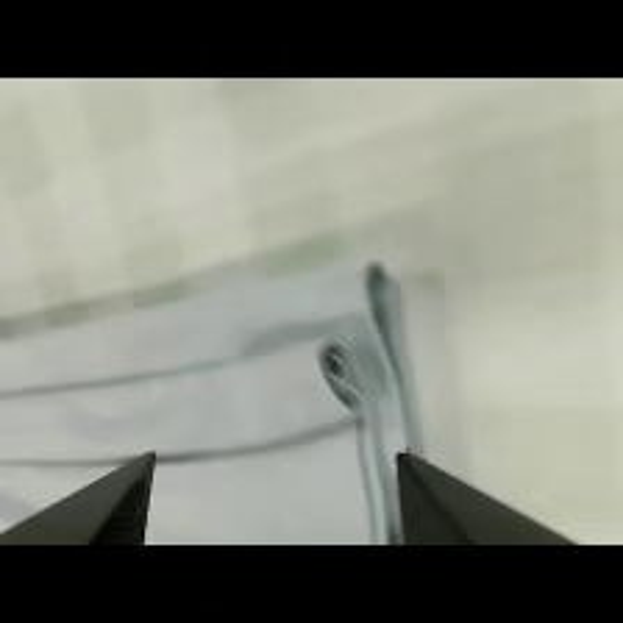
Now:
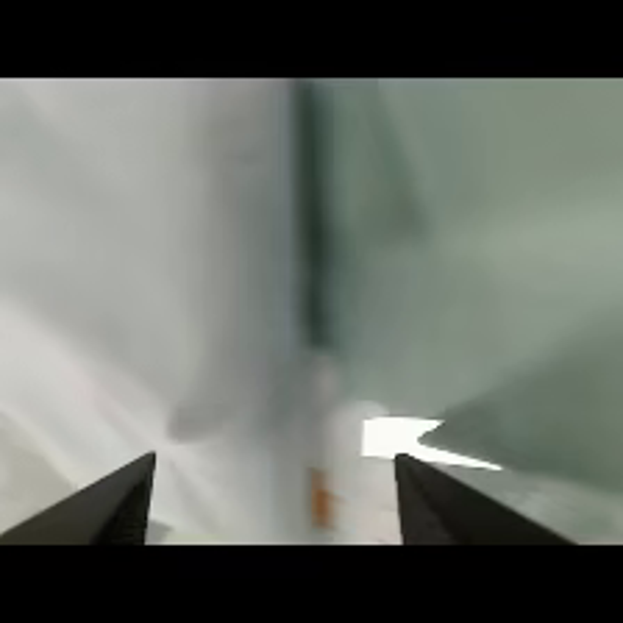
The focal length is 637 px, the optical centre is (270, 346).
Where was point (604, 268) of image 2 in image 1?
out of view
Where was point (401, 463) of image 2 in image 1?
on the gripper
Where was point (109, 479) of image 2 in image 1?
on the gripper
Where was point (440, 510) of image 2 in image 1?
on the gripper
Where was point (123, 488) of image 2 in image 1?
on the gripper
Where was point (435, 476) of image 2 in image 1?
on the gripper
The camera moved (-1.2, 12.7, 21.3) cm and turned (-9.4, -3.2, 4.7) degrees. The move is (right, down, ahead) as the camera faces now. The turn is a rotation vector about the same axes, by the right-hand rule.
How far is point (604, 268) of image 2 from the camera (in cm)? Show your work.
In image 1: out of view, so can't triangulate
Estimated depth: about 12.3 cm
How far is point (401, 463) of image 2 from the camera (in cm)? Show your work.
In image 1: it moves with the camera, so can't triangulate
Estimated depth: about 18.8 cm
